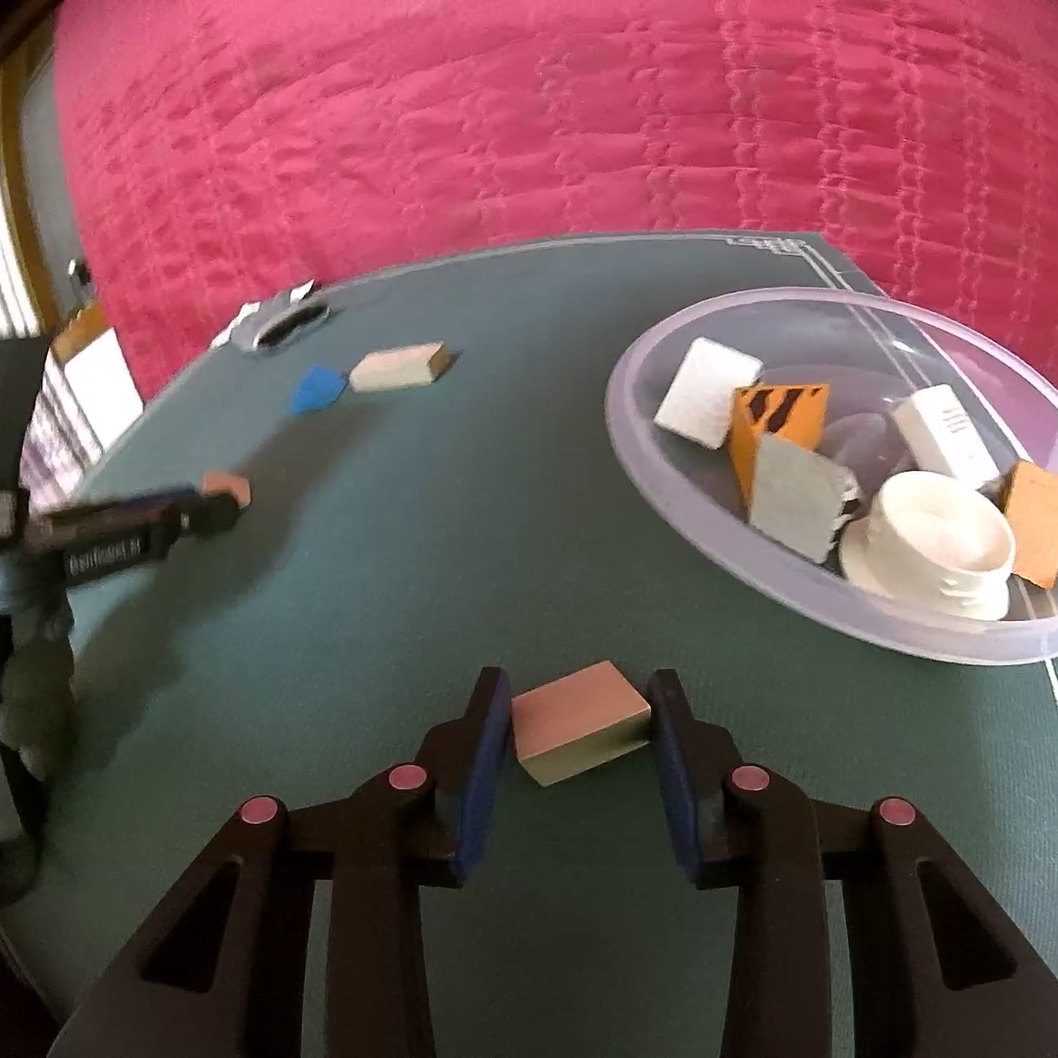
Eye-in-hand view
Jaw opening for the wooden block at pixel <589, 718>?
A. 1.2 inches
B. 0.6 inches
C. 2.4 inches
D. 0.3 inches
A.
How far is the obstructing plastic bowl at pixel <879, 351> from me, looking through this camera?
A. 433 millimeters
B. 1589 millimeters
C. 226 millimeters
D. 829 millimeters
C.
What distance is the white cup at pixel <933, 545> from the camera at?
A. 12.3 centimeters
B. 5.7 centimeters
A.
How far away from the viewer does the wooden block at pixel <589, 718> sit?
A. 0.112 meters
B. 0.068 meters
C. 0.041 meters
A.
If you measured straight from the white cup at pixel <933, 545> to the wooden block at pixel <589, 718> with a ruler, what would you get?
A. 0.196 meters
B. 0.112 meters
B.
